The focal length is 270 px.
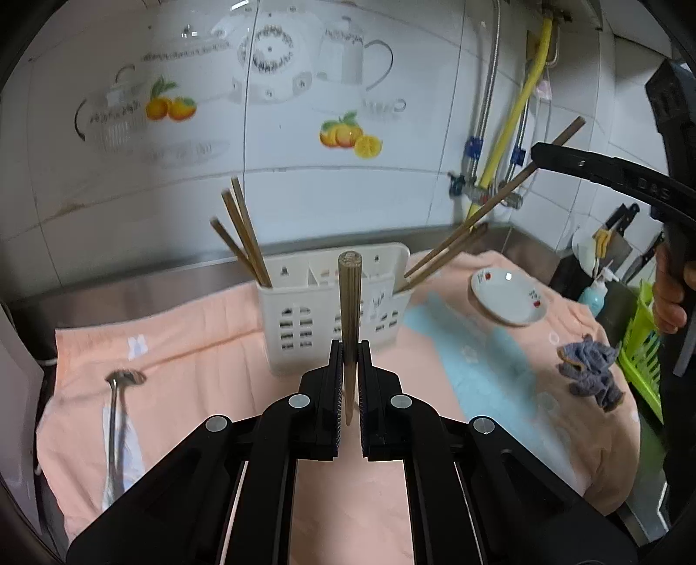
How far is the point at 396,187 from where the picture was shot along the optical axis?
0.417 m

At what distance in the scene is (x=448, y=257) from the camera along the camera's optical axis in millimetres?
277

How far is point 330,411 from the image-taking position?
2.87 inches

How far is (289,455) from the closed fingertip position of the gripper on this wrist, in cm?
7.9

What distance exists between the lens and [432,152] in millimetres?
405

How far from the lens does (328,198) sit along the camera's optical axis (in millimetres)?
376

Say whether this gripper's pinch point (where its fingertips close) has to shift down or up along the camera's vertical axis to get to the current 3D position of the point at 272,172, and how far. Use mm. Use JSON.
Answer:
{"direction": "up", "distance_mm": 174}

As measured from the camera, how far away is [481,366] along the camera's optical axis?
1.212 ft

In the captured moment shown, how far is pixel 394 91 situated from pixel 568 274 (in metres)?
0.632

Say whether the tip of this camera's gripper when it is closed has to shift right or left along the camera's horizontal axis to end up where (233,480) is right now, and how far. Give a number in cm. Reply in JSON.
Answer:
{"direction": "left", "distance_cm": 3.0}

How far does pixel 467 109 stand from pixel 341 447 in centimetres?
55.5

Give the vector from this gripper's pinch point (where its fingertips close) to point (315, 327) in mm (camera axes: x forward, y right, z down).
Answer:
(165, -39, 18)

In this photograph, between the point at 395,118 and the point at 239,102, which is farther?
the point at 395,118

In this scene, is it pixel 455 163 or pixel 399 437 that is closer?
pixel 399 437

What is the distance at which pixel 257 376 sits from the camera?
0.316 metres

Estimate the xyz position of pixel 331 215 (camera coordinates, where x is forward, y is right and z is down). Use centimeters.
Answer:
(39.4, -2.9, -9.8)

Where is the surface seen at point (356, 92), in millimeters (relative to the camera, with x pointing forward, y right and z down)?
(295, 7, -252)

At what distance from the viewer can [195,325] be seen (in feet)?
1.042

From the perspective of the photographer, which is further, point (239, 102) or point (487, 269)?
point (487, 269)

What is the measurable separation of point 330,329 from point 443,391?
180 millimetres

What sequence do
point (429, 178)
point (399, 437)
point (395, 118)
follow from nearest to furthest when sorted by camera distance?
1. point (399, 437)
2. point (395, 118)
3. point (429, 178)

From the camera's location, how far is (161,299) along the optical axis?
0.304 meters

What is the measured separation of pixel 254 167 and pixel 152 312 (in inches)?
9.76

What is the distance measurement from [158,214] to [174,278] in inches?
3.44

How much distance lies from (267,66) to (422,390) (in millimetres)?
455

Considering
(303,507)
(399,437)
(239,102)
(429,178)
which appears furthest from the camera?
(429,178)

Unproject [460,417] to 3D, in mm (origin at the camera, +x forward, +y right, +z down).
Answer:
(297, 143, 178)
